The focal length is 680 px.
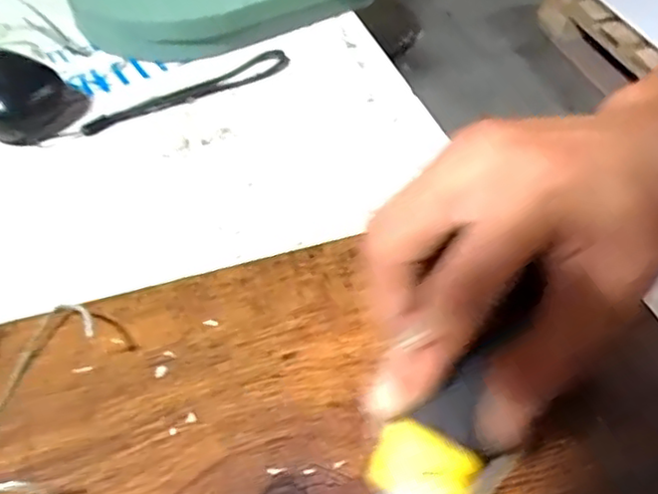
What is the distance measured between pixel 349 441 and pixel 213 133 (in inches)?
7.46

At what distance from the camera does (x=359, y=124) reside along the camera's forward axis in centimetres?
38.0

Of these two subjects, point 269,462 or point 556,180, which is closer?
point 556,180

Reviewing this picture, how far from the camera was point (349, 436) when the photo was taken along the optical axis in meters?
0.242

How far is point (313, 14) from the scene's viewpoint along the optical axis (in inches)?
17.14

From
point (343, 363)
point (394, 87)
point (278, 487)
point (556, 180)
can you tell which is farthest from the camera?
point (394, 87)

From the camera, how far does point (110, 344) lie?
0.879 feet

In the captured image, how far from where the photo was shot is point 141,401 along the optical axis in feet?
0.823

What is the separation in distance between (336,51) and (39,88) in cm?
17.4

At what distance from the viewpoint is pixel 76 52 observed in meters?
0.416

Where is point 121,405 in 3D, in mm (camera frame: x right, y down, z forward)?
(-76, 58, 250)

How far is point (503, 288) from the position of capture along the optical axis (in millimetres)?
213

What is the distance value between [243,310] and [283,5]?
0.727 ft

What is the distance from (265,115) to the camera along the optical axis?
377 millimetres

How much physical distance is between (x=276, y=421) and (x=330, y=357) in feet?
0.111

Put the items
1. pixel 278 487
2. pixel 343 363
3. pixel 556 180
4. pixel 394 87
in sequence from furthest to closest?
pixel 394 87 > pixel 343 363 > pixel 278 487 > pixel 556 180

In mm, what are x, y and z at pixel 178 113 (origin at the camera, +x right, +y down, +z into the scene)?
(-82, -73, 371)

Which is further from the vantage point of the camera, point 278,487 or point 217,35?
point 217,35

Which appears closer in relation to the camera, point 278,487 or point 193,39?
point 278,487

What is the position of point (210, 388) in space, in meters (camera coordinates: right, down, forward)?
(-0.044, 0.053, 0.255)

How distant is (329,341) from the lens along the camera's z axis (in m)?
0.269

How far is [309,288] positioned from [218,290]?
0.038 m

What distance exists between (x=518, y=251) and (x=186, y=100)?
9.16 inches
